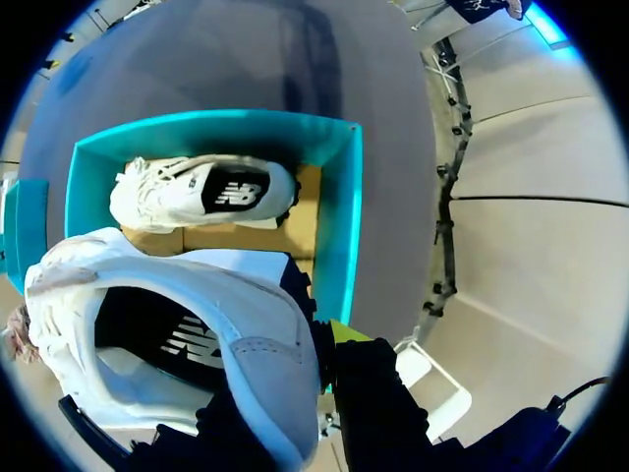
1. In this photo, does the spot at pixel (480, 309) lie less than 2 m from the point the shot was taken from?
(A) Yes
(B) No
(A) Yes
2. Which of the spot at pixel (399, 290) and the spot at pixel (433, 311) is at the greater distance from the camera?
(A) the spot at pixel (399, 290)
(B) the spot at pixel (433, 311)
(B) the spot at pixel (433, 311)
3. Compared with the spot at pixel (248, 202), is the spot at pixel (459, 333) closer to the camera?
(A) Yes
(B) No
(B) No
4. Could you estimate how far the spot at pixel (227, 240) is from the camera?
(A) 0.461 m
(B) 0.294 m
(B) 0.294 m
